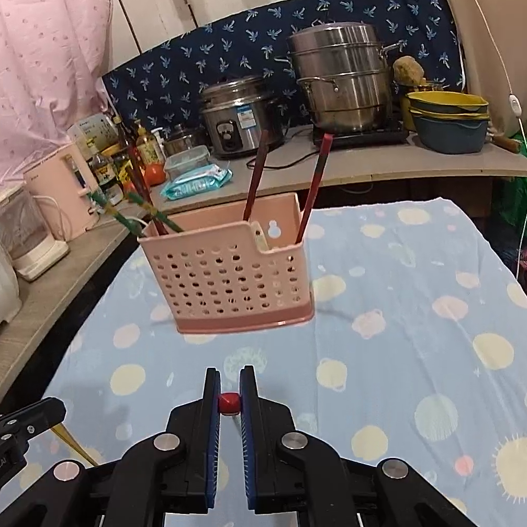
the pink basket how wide Approximately 182 mm.
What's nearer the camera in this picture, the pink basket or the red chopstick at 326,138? The red chopstick.
